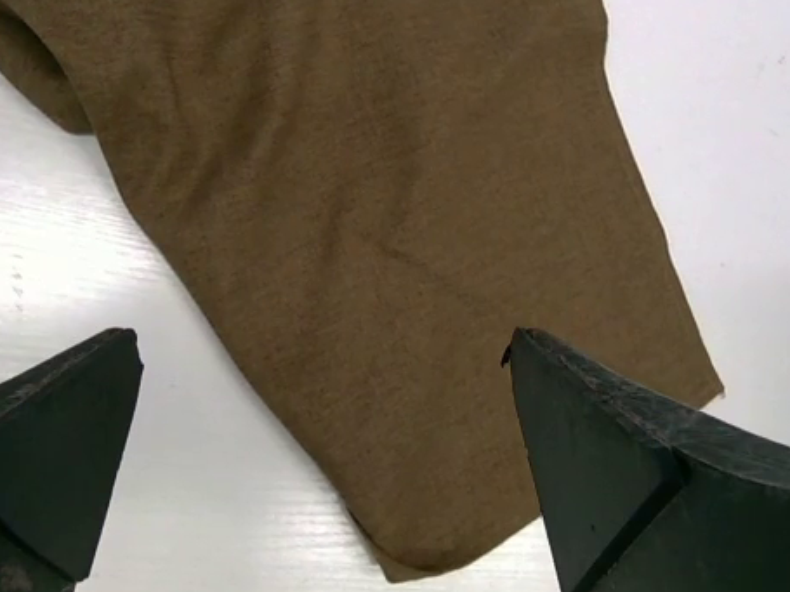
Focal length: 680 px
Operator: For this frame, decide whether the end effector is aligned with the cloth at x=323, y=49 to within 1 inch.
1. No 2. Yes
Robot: 1
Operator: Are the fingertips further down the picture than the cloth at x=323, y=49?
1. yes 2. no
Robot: 1
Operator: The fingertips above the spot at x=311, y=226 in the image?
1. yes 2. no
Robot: 2
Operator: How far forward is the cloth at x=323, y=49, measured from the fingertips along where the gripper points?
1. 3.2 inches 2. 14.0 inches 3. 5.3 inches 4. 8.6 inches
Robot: 4
